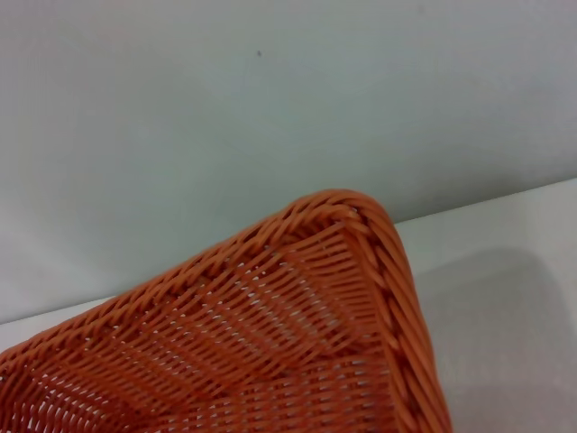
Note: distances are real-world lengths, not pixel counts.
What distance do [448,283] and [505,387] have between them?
0.081 metres

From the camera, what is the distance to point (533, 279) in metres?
0.329

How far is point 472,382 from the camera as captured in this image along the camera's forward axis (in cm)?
31.2

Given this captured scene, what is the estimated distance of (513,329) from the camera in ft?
1.041

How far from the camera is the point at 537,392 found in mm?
288

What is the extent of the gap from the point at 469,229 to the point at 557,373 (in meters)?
0.120

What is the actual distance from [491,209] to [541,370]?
12.2 cm

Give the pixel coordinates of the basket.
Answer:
(271,343)

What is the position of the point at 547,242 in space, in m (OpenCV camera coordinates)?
(0.155, 0.015, 0.338)

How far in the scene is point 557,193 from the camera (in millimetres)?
355

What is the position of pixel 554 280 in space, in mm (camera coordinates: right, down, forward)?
(151, 36, 321)

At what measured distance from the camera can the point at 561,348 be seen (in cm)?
29.5

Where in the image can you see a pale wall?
(271,108)

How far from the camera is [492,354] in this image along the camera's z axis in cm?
31.6

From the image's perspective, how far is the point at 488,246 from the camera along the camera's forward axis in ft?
1.191

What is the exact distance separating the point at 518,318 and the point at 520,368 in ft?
0.101
